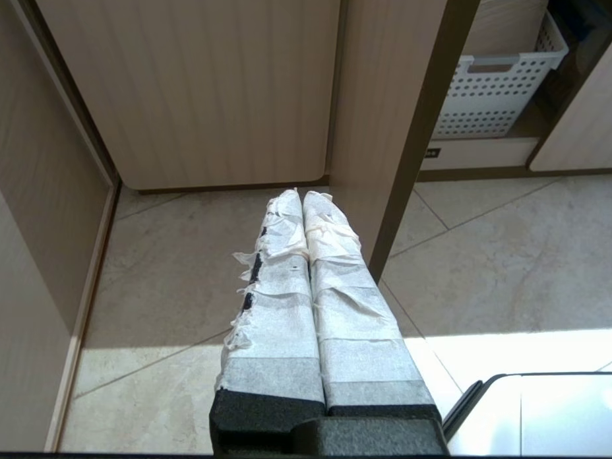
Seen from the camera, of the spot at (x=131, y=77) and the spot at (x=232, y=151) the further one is the spot at (x=232, y=151).
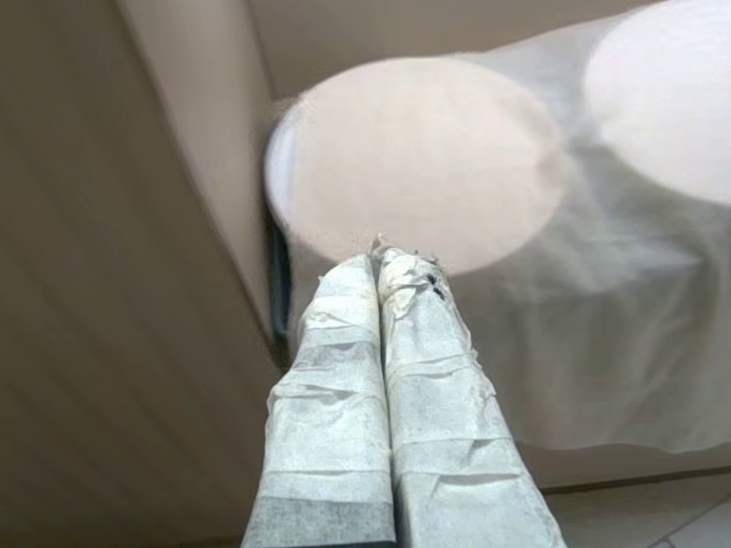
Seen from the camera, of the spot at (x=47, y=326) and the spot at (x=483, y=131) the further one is the spot at (x=483, y=131).
